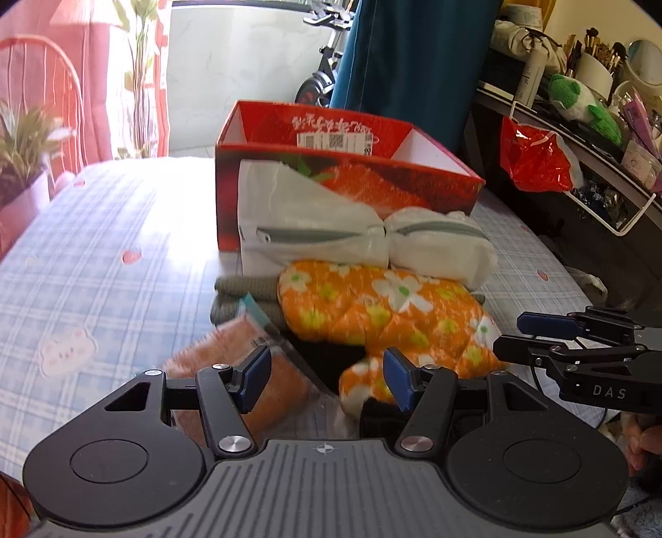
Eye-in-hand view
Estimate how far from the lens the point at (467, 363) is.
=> Approximately 23.3 centimeters.
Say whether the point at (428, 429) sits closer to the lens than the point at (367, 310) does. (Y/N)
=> Y.
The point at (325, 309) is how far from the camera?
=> Approximately 23.4 centimeters.
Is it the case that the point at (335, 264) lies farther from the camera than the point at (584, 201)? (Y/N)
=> N.
